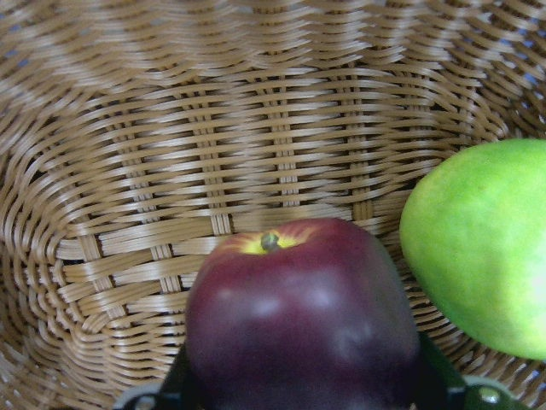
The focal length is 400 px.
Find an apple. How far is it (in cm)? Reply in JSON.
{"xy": [300, 324], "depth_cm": 12.0}
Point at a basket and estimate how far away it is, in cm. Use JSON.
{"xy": [169, 127], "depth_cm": 17.7}
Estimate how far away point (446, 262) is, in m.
0.144
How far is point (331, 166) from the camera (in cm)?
18.5
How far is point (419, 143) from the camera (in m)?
0.185
